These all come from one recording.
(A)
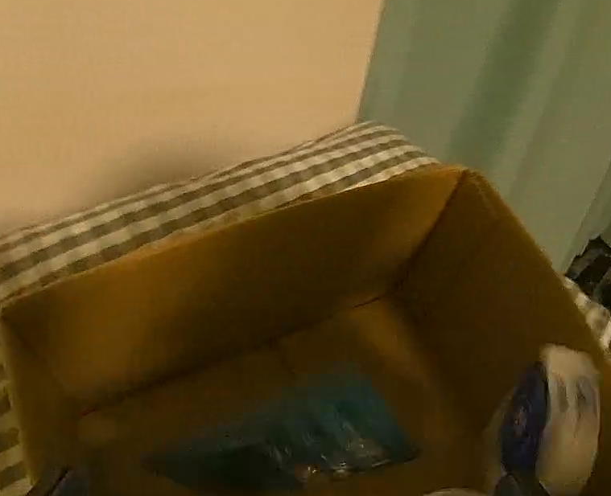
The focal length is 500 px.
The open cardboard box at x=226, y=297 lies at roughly 9.1 inches from the camera.
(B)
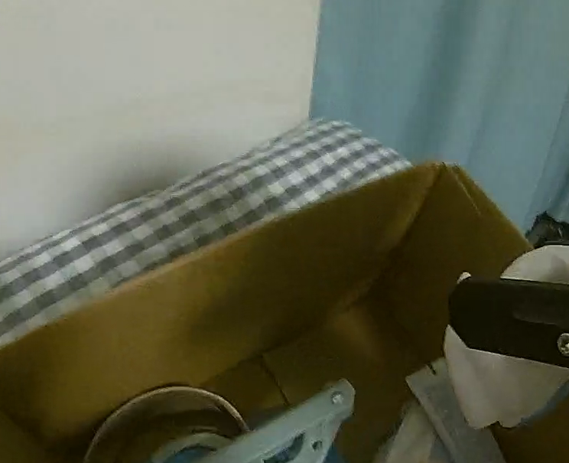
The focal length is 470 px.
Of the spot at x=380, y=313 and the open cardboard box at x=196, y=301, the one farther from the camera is the spot at x=380, y=313.
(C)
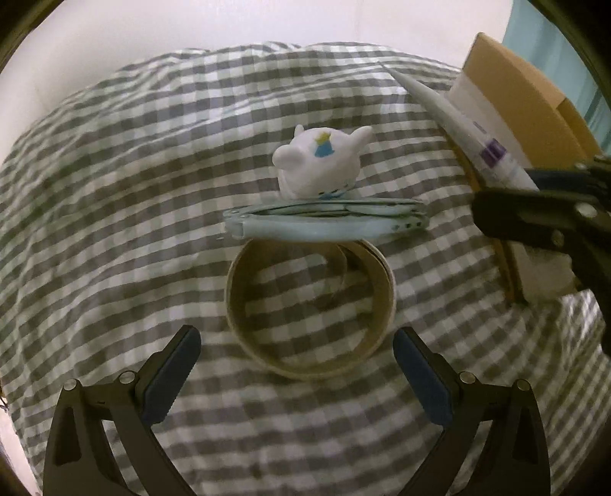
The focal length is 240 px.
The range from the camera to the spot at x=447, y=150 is 6.9 inches.
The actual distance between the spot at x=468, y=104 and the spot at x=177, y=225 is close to 10.2 inches.
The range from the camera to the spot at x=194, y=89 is 5.5 inches.
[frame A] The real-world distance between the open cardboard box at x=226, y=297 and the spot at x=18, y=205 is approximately 7.6 inches.
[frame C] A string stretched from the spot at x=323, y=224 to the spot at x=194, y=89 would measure 6.2 inches.
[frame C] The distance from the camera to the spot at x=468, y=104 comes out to 5.2 inches.
